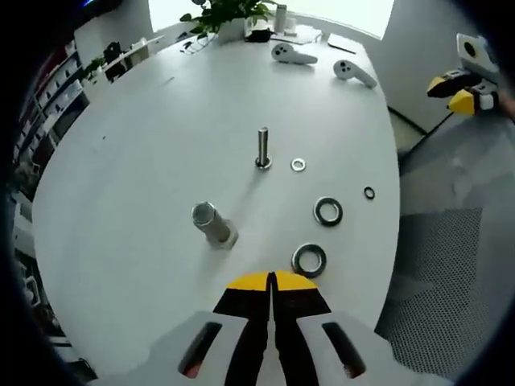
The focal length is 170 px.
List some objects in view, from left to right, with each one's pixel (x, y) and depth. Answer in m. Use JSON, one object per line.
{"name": "thin silver bolt", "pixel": [262, 133], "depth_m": 0.156}
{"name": "large silver bolt", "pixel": [263, 162], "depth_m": 0.198}
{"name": "white vr controller", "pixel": [283, 52], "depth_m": 0.348}
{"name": "metal washer", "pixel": [295, 167], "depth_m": 0.211}
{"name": "small black ring", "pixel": [297, 268], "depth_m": 0.157}
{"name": "small black ring", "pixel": [326, 223], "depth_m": 0.179}
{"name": "white vr controller", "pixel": [345, 69], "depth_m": 0.330}
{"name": "small black ring", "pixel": [369, 193], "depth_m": 0.200}

